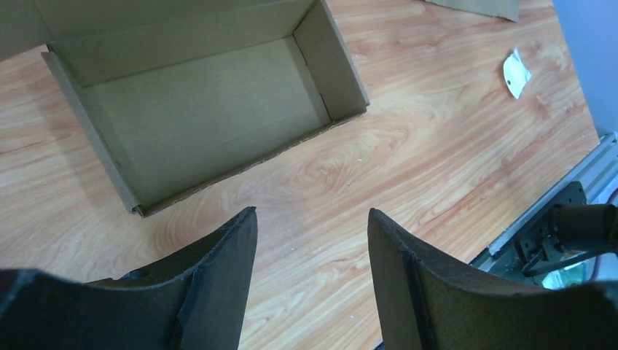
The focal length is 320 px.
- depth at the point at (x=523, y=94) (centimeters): 46.1
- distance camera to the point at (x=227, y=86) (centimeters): 24.9
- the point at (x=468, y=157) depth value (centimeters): 38.0
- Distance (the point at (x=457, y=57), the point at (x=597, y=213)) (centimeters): 26.2
